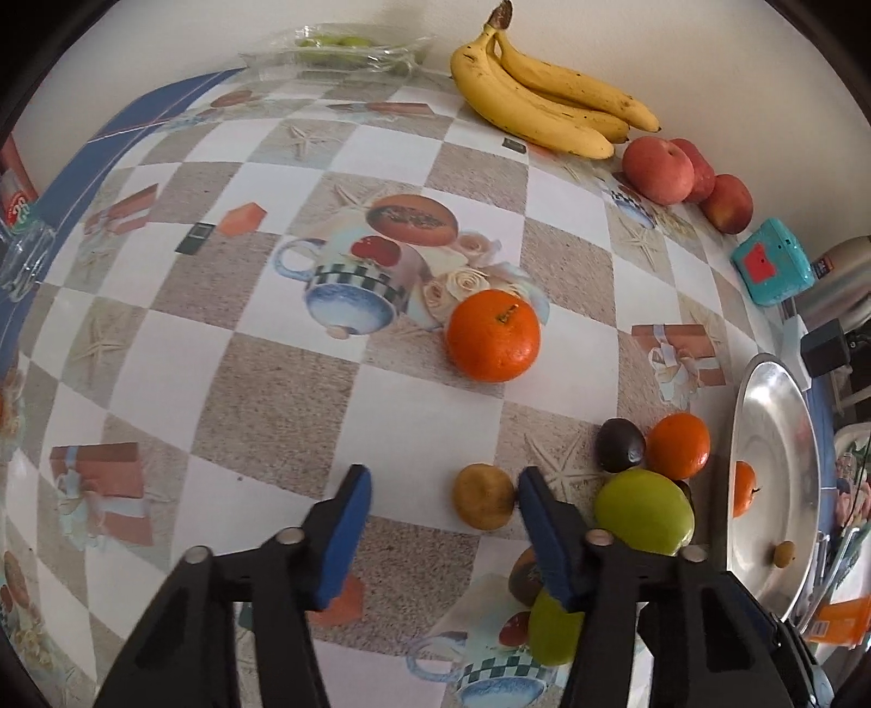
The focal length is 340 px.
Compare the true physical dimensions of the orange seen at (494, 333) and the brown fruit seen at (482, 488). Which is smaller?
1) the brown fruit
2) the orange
1) the brown fruit

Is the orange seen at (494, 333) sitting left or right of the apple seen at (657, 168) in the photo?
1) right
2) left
2) left

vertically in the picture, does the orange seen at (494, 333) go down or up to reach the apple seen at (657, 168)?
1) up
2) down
1) up

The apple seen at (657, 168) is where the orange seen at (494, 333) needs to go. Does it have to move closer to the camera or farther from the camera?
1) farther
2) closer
1) farther

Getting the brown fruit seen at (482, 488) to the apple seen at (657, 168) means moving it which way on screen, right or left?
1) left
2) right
2) right

